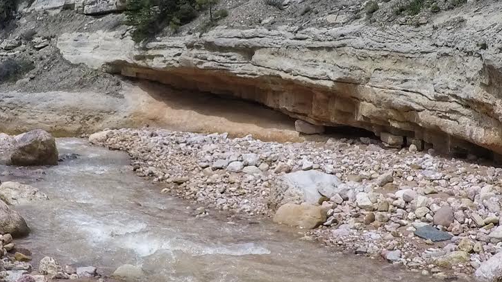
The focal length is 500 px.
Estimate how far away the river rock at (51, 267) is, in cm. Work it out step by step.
Opposite edges: (38, 268), (61, 268)
Actual size ≈ 28.4 cm
Apparent size = 61 − 38 = 23 px
Distance = focal length × actual size ÷ apparent size = 500 × 28.4 ÷ 23 = 617.4 cm
